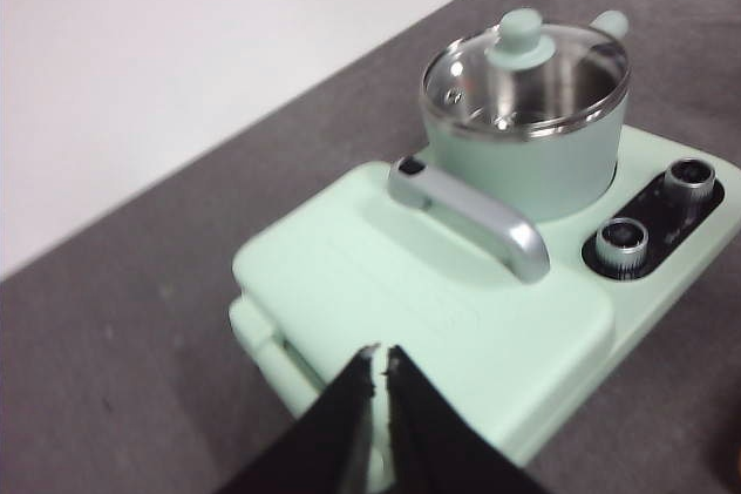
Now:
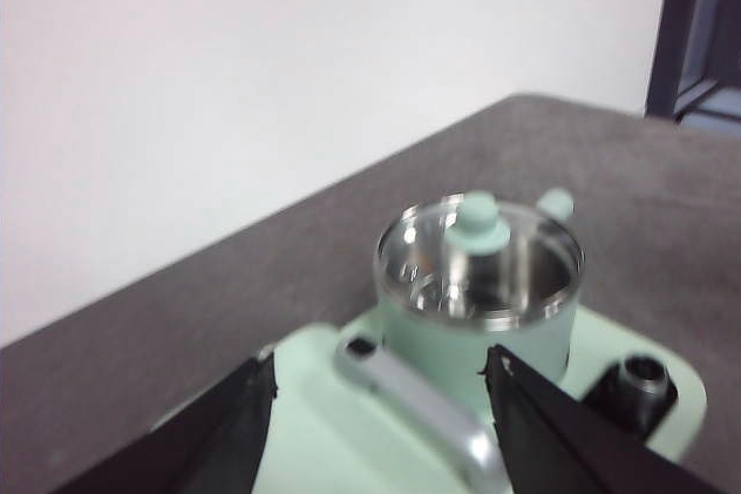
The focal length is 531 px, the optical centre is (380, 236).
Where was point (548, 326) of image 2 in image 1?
[590, 130]
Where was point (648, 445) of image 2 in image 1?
[692, 237]
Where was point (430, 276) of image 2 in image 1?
[479, 111]
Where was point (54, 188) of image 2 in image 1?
[124, 63]
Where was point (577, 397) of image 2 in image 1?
[623, 204]
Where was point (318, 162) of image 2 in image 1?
[365, 22]
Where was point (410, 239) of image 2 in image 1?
[457, 72]
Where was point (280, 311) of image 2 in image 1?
[341, 165]
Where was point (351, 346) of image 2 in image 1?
[402, 168]
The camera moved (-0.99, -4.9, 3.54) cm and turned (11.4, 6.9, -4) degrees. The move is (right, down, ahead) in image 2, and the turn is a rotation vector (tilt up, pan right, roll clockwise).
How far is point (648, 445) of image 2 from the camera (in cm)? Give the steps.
Same point in image 1: (692, 237)
Lens distortion: small
Corrected for the turn = (692, 237) rotated by (-11.4, -6.9, 4) degrees = (613, 360)
Parallax in y = 360 − 445 = -85 px
Pixels from centre = 360 − 236 = 124 px
Depth = (focal length × move down − pixels from centre × move ahead) / parallax = (531 × (-4.9) − 124 × 3.54) / (-85) = (-2601.9 − 438.96) / (-85) = -3040.86 / (-85) = 35.8 cm
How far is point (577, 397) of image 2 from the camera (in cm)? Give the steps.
Same point in image 1: (623, 204)
Lens distortion: small
Corrected for the turn = (623, 204) rotated by (-11.4, -6.9, 4) degrees = (549, 324)
Parallax in y = 324 − 397 = -73 px
Pixels from centre = 324 − 236 = 88 px
Depth = (focal length × move down − pixels from centre × move ahead) / parallax = (531 × (-4.9) − 88 × 3.54) / (-73) = (-2601.9 − 311.52) / (-73) = -2913.42 / (-73) = 39.9 cm
